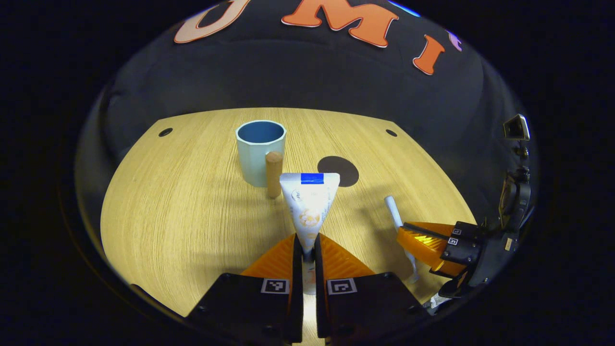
### Say the depth of the point at (268, 234). In cm, please. Number only.
20.4

### Is the point at (396, 179) further back in the scene than the point at (287, 224)?
Yes

### Any idea how far the point at (396, 179) is from the point at (404, 87), in cm? Number only.
50.6

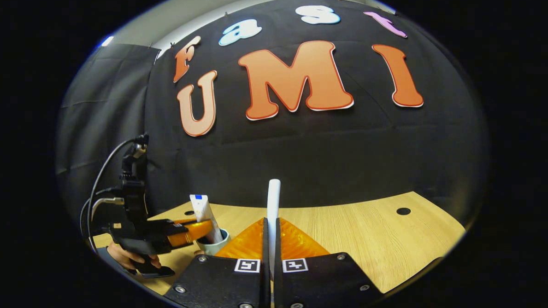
### Say the depth of the point at (315, 143). In cm, please. Number only.
47.7

### Is the point at (251, 231) further back in the scene than the point at (265, 184)?
No

### Any idea how far the point at (265, 184) is from the point at (251, 231), in cm? Number only.
46.4

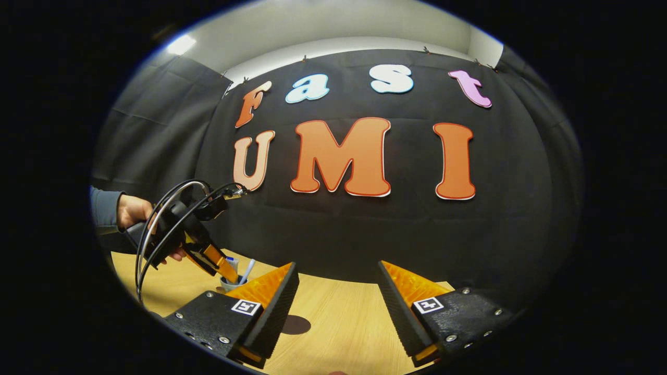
### Say the depth of the point at (257, 163). In cm, please. Number only.
72.3

### Any idea how far the point at (261, 189) is from the point at (333, 209), in cm? Number only.
35.8

